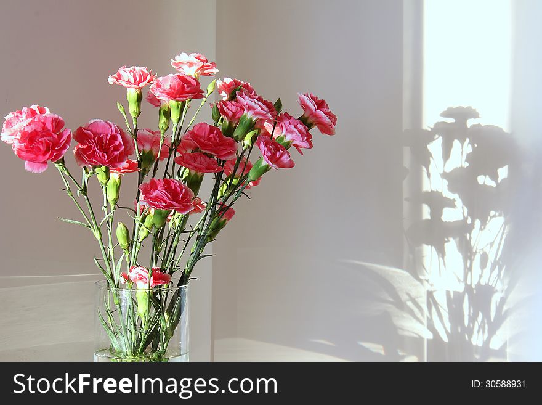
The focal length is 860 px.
Of the spot at pixel <444, 39> and the flower bud at <113, 189>, which has the smaller depth?
=> Between the spot at pixel <444, 39> and the flower bud at <113, 189>, the one closer to the camera is the flower bud at <113, 189>.
How far is the spot at pixel <443, 145> to the flower bud at <113, 189>, in centimetres?
=> The estimated distance from the flower bud at <113, 189> to the spot at pixel <443, 145> is 39.1 cm.
what is distance of the clear glass cylinder vase at <141, 323> to the camera
Give it in centimetres.
=> Seen from the camera, the clear glass cylinder vase at <141, 323> lies at a depth of 77.8 cm.
which is nearer, the spot at pixel <316, 216> or the pink carnation at <102, 144>
=> The spot at pixel <316, 216> and the pink carnation at <102, 144> differ in depth, and the closer of them is the pink carnation at <102, 144>.
Find the distance between the green leaf at <108, 331> and the camera. Give it in centimetres.
=> Along the camera's viewing axis, the green leaf at <108, 331> is 78.7 cm out.
Tell me the distance from the viewpoint to the spot at pixel <443, 145>. Give it in centimetres.
=> From the look of it, the spot at pixel <443, 145> is 96.5 cm from the camera.
What is the distance between the camera and the spot at pixel <425, 100>, in centimetres?
=> The z-distance from the camera to the spot at pixel <425, 100> is 98.4 cm.
Please determine how far apart the clear glass cylinder vase at <141, 323> and the spot at pixel <444, 39> are. Give it in centimetres.
=> In the real scene, the clear glass cylinder vase at <141, 323> and the spot at pixel <444, 39> are separated by 47.0 cm, point to point.
